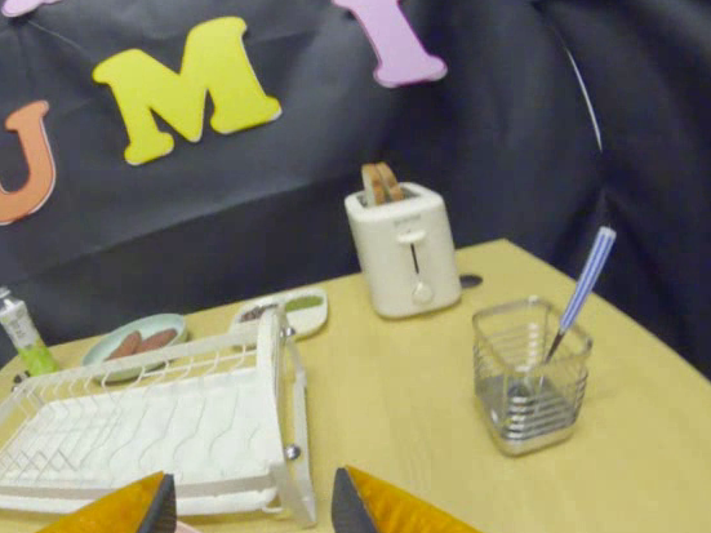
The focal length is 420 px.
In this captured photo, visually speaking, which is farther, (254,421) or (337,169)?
(337,169)

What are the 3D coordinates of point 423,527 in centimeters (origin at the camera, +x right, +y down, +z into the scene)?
(2.5, 8.3, 9.6)

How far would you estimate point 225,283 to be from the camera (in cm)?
86.5

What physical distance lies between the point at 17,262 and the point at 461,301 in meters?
0.959

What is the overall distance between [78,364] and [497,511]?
29.72 inches

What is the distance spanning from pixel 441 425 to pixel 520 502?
12.1cm

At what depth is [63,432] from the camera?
38.4 cm

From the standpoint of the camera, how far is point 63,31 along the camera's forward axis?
62.5 centimetres

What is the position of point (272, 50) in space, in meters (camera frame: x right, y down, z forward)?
(-0.139, -0.529, 0.756)

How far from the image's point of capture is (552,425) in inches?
11.34

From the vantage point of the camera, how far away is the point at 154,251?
2.696 ft

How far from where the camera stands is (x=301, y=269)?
87.9cm

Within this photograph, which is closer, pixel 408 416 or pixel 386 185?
pixel 408 416

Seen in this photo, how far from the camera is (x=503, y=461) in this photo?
28.8 centimetres

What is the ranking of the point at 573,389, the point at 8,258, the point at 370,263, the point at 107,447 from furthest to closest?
1. the point at 8,258
2. the point at 370,263
3. the point at 107,447
4. the point at 573,389

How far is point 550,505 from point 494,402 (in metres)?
0.115

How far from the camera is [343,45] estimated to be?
76.5 cm

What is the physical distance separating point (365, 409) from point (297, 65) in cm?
76.0

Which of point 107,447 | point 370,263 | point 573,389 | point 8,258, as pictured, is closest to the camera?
point 573,389

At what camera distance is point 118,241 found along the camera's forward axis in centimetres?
80.2

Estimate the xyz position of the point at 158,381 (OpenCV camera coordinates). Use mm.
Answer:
(-260, 175, 490)

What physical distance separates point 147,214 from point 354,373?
61.5cm

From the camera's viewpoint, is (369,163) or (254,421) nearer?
(254,421)
